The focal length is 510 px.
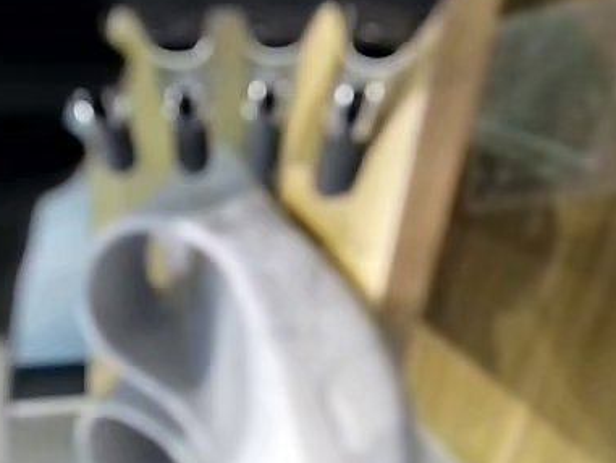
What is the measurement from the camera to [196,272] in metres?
0.175

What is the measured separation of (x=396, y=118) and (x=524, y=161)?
5.84 inches

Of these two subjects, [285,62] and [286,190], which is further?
[286,190]

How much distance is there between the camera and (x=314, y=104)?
0.155 meters

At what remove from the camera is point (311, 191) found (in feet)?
0.527

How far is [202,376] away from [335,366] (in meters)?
0.052

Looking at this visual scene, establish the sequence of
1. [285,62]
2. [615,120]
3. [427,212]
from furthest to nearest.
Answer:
[615,120], [427,212], [285,62]

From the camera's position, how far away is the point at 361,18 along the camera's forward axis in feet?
0.264

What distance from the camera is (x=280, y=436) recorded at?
134mm

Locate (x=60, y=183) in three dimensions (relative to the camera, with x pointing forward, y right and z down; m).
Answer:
(0.069, -0.035, -0.007)

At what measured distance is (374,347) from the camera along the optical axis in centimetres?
13.8

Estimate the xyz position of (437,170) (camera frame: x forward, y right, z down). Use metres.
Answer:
(0.134, 0.032, -0.015)

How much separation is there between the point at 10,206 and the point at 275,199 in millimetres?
111

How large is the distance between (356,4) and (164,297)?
13.9 cm

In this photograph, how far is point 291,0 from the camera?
71 millimetres

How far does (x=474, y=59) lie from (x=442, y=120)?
0.015 meters

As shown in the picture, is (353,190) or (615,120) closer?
(353,190)

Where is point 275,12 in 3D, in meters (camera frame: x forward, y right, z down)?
(0.072, -0.005, -0.030)

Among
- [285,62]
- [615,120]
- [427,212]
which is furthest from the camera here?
[615,120]

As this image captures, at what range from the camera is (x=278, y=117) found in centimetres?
11.9

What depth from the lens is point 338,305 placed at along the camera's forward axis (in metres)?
0.141

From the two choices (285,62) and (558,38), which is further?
(558,38)

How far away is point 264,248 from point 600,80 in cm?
16.0
